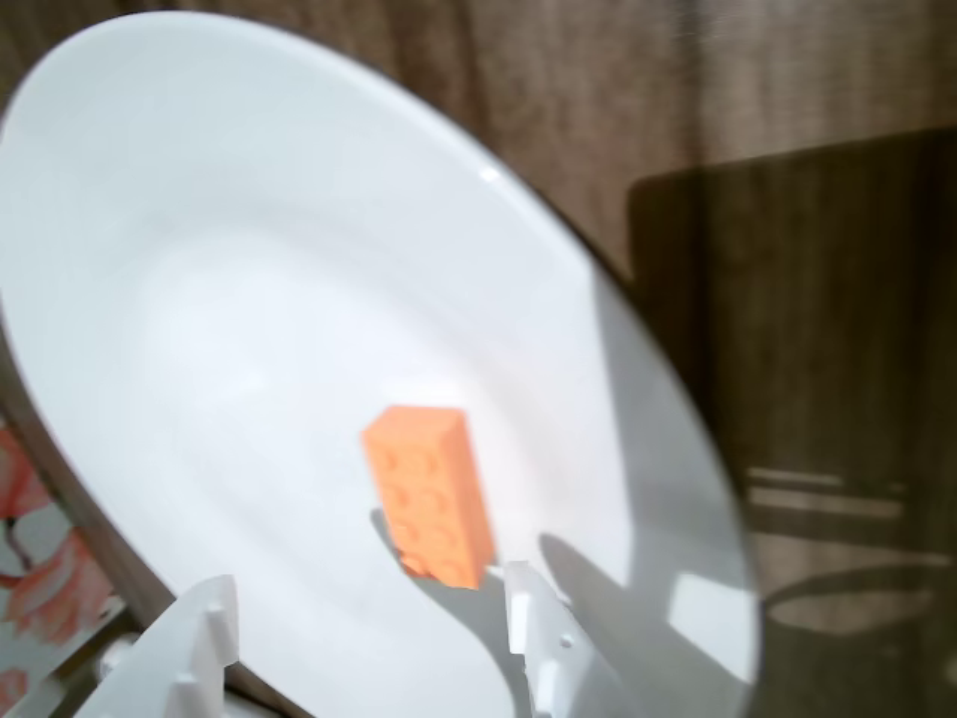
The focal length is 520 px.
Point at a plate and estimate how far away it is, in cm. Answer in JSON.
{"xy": [257, 250], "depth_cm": 9.8}
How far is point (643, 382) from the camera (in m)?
0.064
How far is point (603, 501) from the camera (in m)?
0.079
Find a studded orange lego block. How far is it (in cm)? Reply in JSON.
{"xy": [416, 445], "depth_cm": 9.0}
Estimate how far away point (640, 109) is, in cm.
6.4
